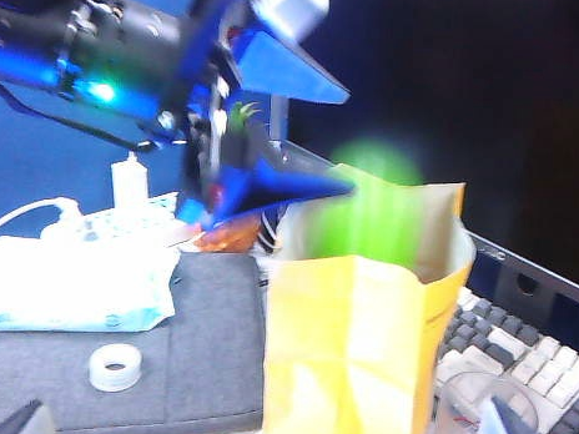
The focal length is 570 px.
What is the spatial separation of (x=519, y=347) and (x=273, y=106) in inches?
16.33

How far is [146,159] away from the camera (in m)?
0.885

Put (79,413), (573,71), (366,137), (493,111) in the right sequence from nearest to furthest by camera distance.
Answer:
(573,71), (493,111), (79,413), (366,137)

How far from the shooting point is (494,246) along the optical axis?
20.76 inches

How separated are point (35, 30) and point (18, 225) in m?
0.618

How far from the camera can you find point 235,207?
0.286m

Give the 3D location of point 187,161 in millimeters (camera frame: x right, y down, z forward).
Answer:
(-49, -27, 273)

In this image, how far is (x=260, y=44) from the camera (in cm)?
32.4

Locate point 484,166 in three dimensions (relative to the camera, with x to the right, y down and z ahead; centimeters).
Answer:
(17.8, -4.6, 50.9)

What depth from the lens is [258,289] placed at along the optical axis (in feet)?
2.357

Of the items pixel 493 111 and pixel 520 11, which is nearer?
pixel 520 11

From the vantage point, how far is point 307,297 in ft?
1.014

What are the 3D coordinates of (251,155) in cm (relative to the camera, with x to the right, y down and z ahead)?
(-1.7, -2.8, 25.7)

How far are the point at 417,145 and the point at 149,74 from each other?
13.89 inches

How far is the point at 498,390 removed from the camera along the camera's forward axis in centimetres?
54.2

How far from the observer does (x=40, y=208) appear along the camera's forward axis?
808 millimetres

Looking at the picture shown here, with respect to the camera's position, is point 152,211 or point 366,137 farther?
point 152,211

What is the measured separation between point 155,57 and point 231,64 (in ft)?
0.133

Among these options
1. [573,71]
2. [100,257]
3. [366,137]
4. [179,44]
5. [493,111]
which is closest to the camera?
[179,44]

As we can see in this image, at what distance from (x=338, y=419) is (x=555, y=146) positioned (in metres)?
0.280

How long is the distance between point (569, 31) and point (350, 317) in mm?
285

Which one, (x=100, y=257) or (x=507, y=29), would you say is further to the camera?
(x=100, y=257)

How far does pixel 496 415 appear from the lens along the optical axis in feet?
0.299
